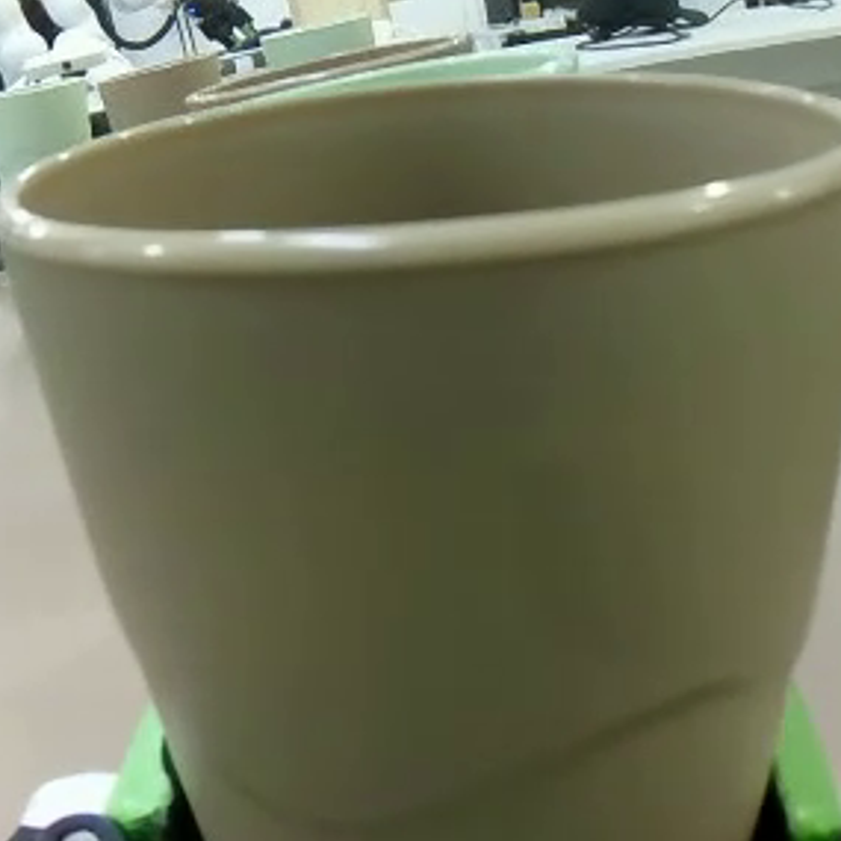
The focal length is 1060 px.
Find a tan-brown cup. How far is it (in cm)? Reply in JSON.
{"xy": [122, 95], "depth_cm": 69.6}
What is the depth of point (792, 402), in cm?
7.1
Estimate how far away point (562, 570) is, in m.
0.068
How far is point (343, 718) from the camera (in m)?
0.075
